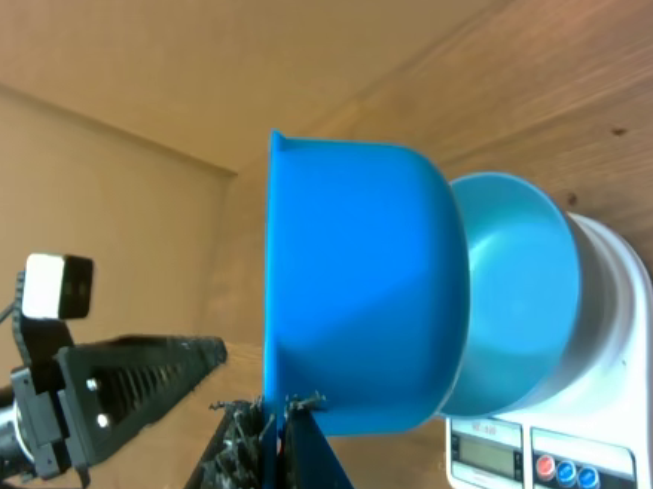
Which is nearer to us in this shot, point (598,259) or point (225,372)? Answer in a sentence. That's point (598,259).
Which is nearer to us in this shot, point (180,428) or point (618,394)? Answer in a sentence. That's point (618,394).
Which is nearer to us in this shot, point (5,407) or point (94,54)? Answer in a sentence. That's point (5,407).
What's the range from the camera to point (45,18)? Tell me briefly. Somewhere near 62cm.
